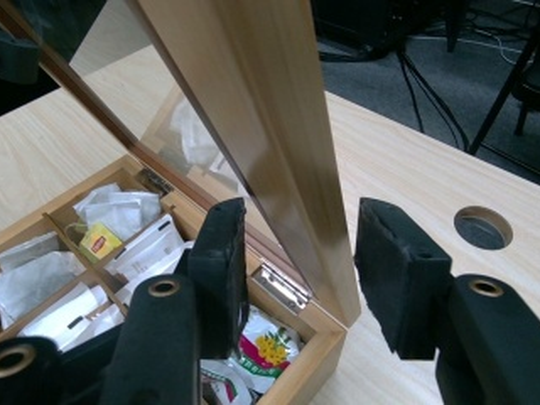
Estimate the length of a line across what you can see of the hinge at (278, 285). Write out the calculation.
True span ≈ 3.6 cm
Endpoints: (259, 270), (304, 305)
Apparent span = √((304 − 259)² + (305 − 270)²) = 57 px
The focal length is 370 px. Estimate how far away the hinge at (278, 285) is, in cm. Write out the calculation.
Depth = focal length × true span / apparent span = 370 × 3.6 / 57 = 23.4 cm
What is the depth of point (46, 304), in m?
0.228
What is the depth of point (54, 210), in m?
0.277
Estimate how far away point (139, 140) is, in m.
0.294
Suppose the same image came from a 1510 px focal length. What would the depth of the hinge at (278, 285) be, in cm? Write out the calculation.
Depth = focal length × true span / apparent span = 1510 × 3.6 / 57 = 95.4 cm
